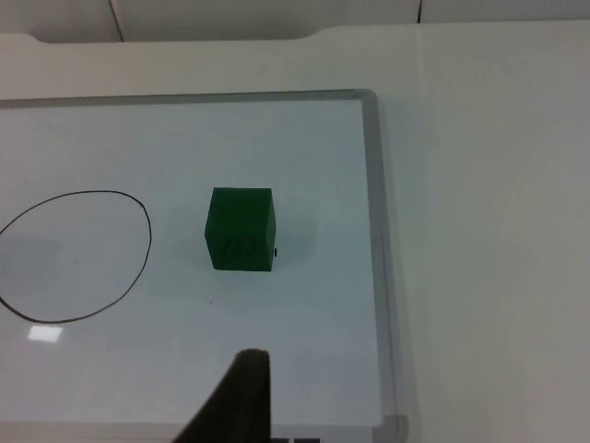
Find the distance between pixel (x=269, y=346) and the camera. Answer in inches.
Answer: The camera sees pixel (x=269, y=346) at a depth of 16.6 inches.
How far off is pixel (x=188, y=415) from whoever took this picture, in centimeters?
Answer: The camera sees pixel (x=188, y=415) at a depth of 39.3 centimeters.
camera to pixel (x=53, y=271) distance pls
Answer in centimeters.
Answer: Pixel (x=53, y=271) lies at roughly 48.2 centimeters from the camera.
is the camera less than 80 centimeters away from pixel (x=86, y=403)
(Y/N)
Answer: Y
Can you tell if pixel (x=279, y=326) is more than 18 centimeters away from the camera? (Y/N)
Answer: Y
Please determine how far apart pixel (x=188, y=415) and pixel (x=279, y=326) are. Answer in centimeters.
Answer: The estimated distance from pixel (x=279, y=326) to pixel (x=188, y=415) is 9.2 centimeters.
